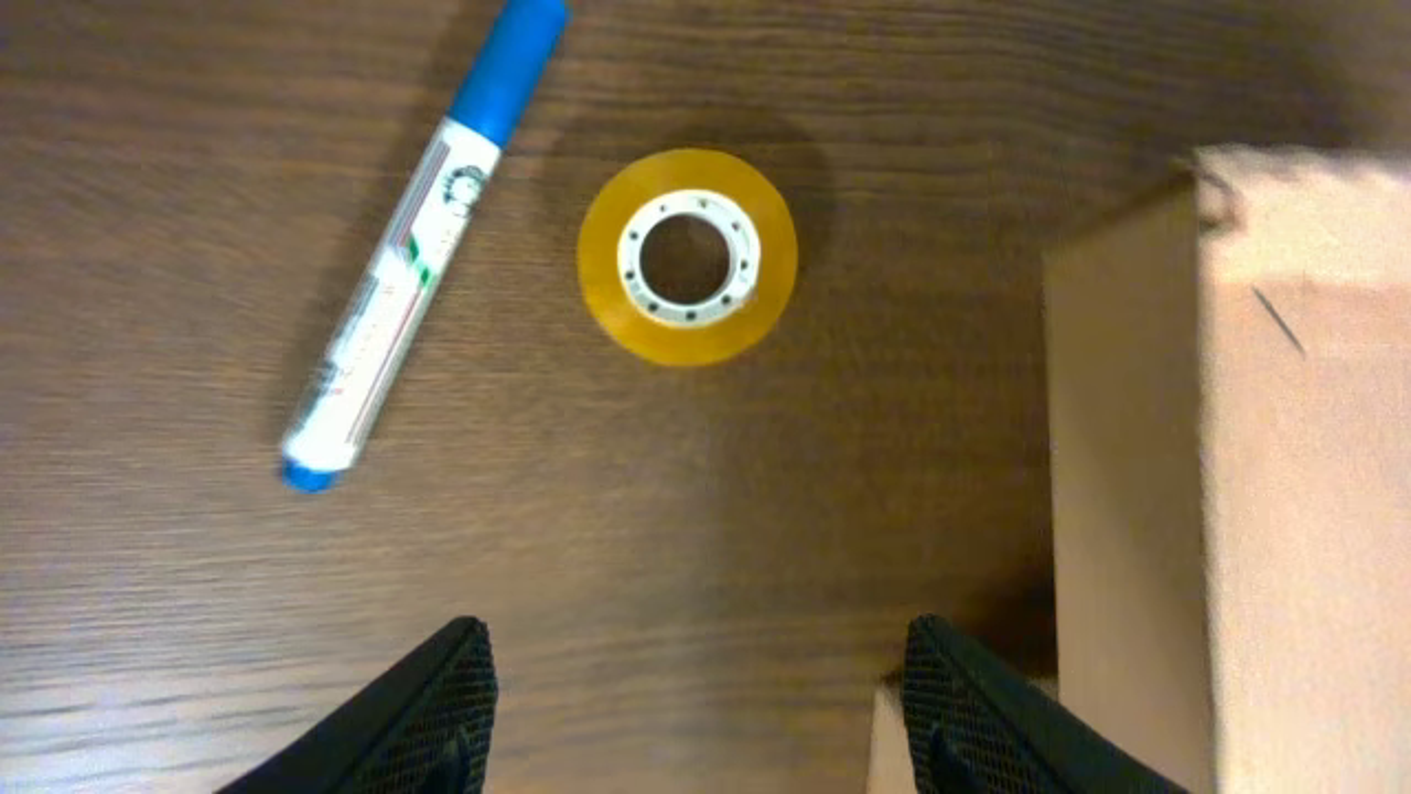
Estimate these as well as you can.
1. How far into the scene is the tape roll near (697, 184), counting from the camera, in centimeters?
Close to 18.2cm.
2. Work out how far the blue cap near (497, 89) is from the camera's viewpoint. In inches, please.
About 6.9in.
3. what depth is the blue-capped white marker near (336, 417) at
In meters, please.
It's about 0.181m away.
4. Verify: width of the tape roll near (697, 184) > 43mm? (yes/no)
yes
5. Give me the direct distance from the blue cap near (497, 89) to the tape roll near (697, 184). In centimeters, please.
Roughly 5.4cm.
